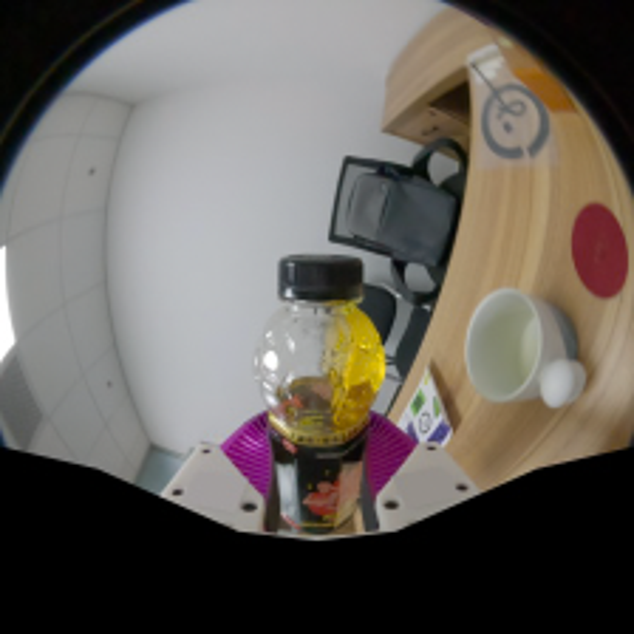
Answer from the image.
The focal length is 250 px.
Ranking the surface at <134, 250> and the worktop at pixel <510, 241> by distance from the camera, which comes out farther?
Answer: surface at <134, 250>
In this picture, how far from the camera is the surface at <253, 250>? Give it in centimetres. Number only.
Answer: 139.3
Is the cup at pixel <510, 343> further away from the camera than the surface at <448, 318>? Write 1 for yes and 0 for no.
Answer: 0
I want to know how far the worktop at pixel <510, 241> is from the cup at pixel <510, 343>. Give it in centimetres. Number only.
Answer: 13.3
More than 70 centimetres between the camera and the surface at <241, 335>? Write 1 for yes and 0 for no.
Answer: 1
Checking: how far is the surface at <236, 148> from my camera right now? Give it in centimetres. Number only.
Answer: 114.1
